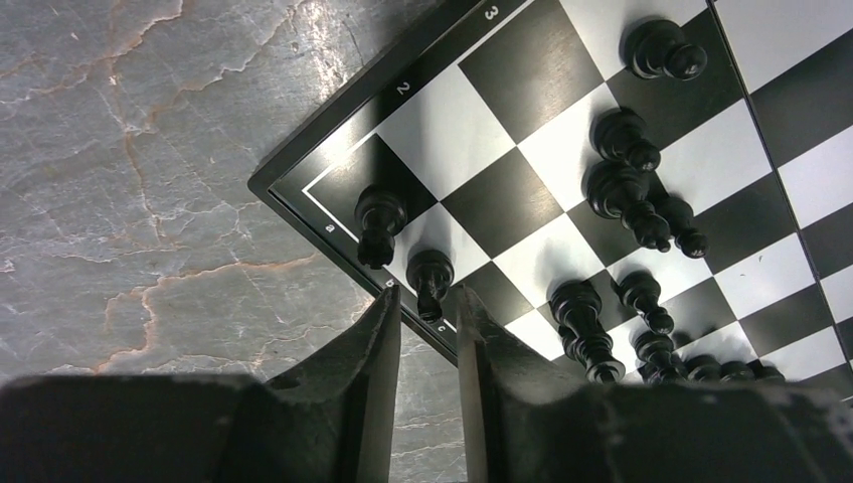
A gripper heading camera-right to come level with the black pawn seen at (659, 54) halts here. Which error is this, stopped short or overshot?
Stopped short
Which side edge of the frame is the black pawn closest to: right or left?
Right
